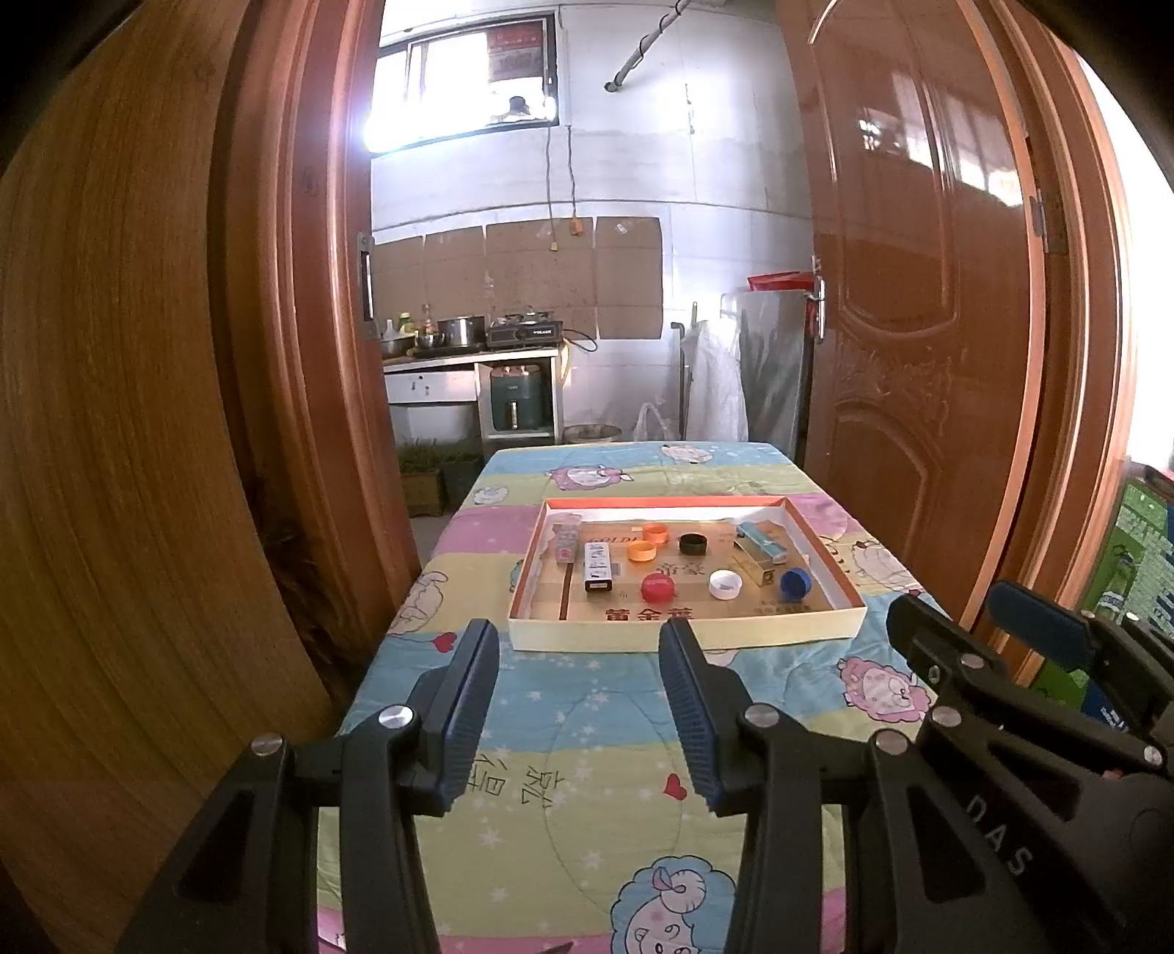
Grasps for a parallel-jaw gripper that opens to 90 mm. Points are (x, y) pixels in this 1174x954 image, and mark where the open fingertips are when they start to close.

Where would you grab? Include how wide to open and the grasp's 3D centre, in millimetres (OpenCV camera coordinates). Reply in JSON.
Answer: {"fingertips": [[575, 572], [620, 571]], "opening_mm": 44, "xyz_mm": [15, 59, 442]}

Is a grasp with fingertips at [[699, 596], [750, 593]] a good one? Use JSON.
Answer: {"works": true}

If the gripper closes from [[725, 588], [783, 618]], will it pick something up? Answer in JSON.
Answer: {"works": false, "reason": "finger_hits_object"}

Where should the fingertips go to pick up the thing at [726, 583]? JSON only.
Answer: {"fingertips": [[697, 587], [750, 594]]}

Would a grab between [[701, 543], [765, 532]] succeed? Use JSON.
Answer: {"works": false, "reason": "off_balance"}

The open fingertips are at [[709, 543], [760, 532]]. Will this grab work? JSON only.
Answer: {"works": false, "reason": "off_balance"}

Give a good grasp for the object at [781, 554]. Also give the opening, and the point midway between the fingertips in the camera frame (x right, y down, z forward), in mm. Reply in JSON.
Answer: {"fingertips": [[726, 567], [791, 552]], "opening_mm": 86, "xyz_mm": [186, 50, 444]}

